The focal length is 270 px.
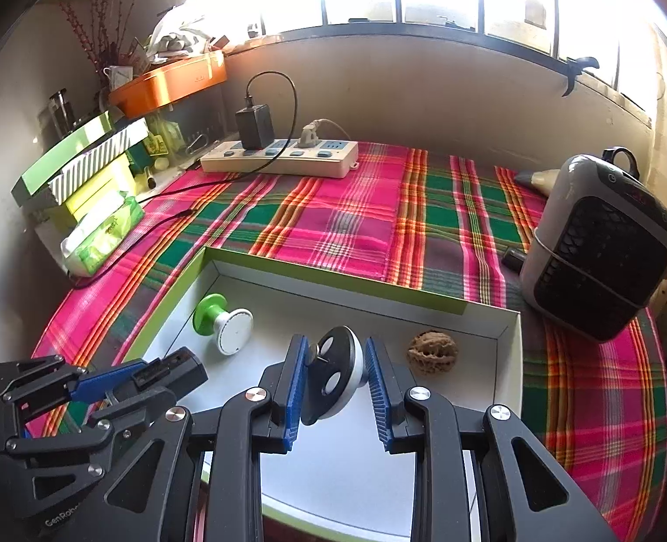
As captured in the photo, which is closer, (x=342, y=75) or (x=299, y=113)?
(x=342, y=75)

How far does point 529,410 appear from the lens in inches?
4.98

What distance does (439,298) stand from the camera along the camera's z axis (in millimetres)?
155

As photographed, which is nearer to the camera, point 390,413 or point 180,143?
point 390,413

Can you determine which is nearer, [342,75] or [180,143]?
[342,75]

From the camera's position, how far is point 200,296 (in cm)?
20.8

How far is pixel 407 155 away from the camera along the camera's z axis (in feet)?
1.23

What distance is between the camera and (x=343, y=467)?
123mm

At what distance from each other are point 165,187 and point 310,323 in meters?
0.39

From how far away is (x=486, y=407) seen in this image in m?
0.13

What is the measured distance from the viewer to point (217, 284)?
0.722ft

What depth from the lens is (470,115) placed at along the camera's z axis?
1.196ft

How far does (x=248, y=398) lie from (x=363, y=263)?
0.17 metres

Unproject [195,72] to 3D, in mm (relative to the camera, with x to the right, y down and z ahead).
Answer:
(-258, -374, 353)

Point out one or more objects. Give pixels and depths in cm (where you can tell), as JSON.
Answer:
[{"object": "box", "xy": [467, 384], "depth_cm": 14.6}, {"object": "grey fan heater", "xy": [598, 249]}, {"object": "walnut", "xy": [432, 351], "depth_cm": 14.2}, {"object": "round black-and-white disc", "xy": [336, 371], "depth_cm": 10.2}]

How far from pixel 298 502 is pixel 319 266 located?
18.0 centimetres

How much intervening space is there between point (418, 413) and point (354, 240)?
19.0cm

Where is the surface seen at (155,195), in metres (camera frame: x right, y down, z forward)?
(-0.300, -0.128, 0.368)
